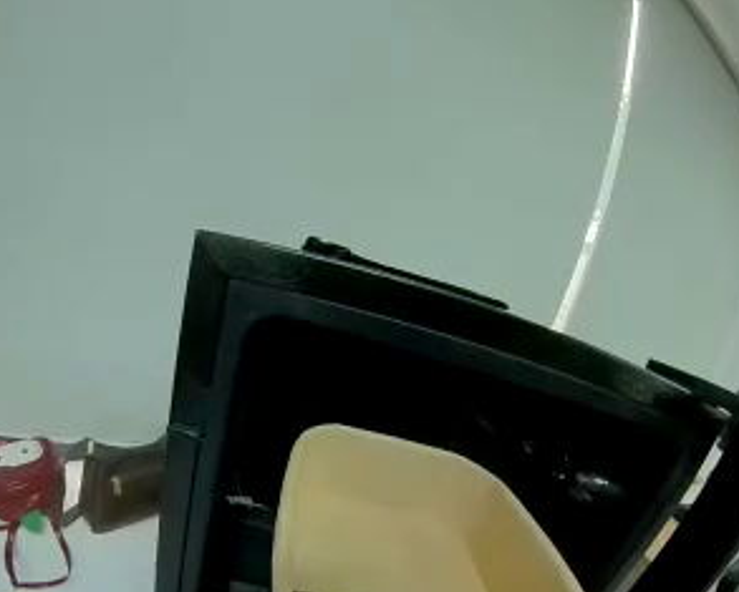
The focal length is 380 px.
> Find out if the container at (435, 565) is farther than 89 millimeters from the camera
Yes.
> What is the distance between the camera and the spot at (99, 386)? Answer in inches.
About 28.5 inches from the camera.
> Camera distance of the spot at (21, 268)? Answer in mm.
About 622 millimeters.
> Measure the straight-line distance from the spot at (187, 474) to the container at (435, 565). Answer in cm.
About 15.1 centimeters apart.
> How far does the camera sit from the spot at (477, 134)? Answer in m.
1.007 meters from the camera.
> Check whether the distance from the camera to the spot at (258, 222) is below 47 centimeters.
No.
